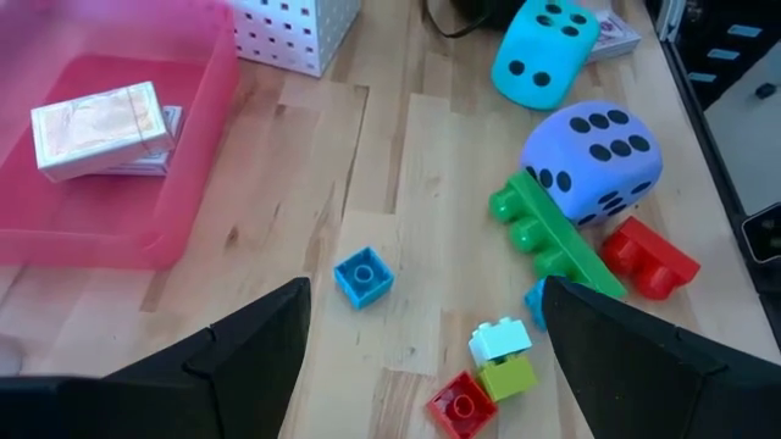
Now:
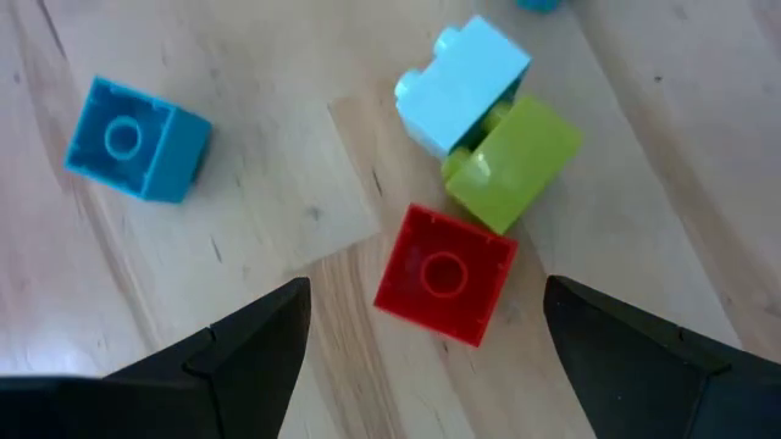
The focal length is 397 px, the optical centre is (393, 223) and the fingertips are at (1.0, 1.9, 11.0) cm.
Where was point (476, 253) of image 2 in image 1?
[480, 404]
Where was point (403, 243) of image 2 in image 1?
[453, 384]
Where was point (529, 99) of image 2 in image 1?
[525, 359]
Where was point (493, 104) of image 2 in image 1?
[511, 352]
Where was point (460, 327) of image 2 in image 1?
[461, 432]
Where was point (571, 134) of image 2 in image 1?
[535, 380]
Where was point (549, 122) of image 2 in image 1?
[529, 371]
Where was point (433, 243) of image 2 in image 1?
[465, 390]
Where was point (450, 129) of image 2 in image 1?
[492, 352]
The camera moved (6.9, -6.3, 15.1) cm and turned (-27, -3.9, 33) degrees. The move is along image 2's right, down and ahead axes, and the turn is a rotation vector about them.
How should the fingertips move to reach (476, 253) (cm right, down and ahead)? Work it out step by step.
Match in image 1: (480, 404)
Lens distortion: small
Corrected for the turn = (480, 404) rotated by (27, 3.9, -33) degrees = (532, 137)
Parallax in y = 137 - 253 = -116 px
Pixels from centre = 137 - 223 = -86 px
Depth = (focal length · move down - pixels from centre · move ahead) / parallax = (397 · (-6.3) - (-86) · 15.1) / (-116) = (-2501.1 - (-1298.6)) / (-116) = -1202.5 / (-116) = 10.4 cm
Right of the camera = (x - centre x) · depth / focal length = (476 - 393) · 10.4 / 397 = 2.2 cm
Down from the camera = (y - centre y) · depth / focal length = (253 - 223) · 10.4 / 397 = 0.8 cm
From the fingertips = (right, down, depth) - fingertips = (2.2, 0.8, 10.4) - (1.0, 1.9, 11.0) = (1.2, -1.1, -0.6) cm
Is that point where the fingertips would close? maybe
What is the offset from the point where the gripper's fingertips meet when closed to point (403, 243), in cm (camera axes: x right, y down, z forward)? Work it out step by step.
Match in image 1: (453, 384)
Lens distortion: small
Corrected for the turn = (453, 384) rotated by (27, 3.9, -33) degrees = (500, 136)
Parallax in y = 136 - 243 = -107 px
Pixels from centre = 136 - 223 = -87 px
Depth = (focal length · move down - pixels from centre · move ahead) / parallax = (397 · (-6.3) - (-87) · 15.1) / (-107) = (-2501.1 - (-1313.7)) / (-107) = -1187.4 / (-107) = 11.1 cm
Right of the camera = (x - centre x) · depth / focal length = (403 - 393) · 11.1 / 397 = 0.3 cm
Down from the camera = (y - centre y) · depth / focal length = (243 - 223) · 11.1 / 397 = 0.6 cm
From the fingertips = (right, down, depth) - fingertips = (0.3, 0.6, 11.1) - (1.0, 1.9, 11.0) = (-0.7, -1.3, 0.1) cm
Is that point where the fingertips would close? maybe
